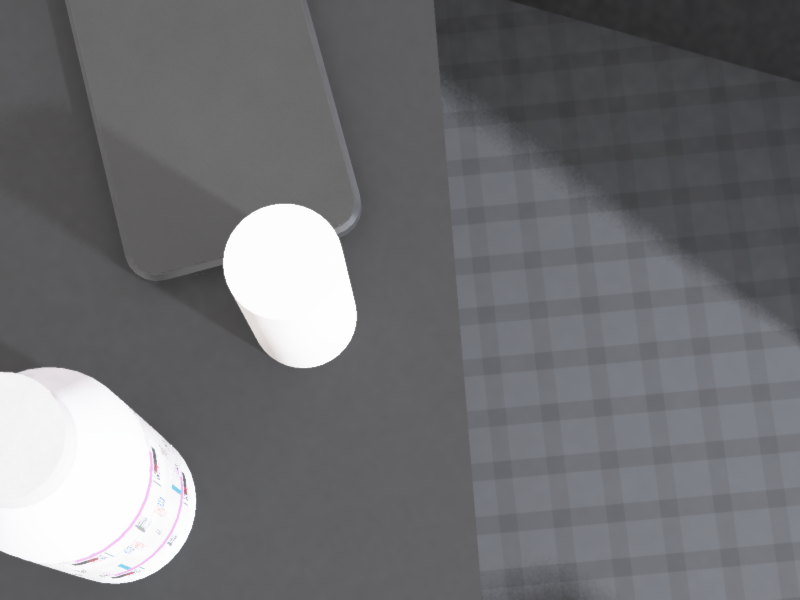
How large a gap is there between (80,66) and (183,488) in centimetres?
14.7

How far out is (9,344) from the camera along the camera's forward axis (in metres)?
0.512

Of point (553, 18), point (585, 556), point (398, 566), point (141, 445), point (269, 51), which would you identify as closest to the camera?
point (141, 445)

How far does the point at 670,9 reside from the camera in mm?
716

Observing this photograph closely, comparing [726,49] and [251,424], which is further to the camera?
[726,49]

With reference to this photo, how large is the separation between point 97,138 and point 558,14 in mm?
304

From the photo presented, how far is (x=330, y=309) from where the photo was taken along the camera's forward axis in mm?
454

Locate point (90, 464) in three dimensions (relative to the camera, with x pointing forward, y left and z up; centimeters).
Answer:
(38.9, 7.4, -4.0)

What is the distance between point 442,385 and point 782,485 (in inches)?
10.20

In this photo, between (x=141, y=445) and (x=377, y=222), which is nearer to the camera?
(x=141, y=445)

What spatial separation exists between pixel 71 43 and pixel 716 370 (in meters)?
0.331

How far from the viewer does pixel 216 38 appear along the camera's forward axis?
1.724 feet

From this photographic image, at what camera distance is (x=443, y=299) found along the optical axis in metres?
0.511

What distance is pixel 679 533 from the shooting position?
0.702 metres

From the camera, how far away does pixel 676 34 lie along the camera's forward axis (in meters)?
0.739

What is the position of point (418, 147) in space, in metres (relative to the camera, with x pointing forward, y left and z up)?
(0.523, -0.006, 0.049)

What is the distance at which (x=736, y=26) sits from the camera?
0.712 m
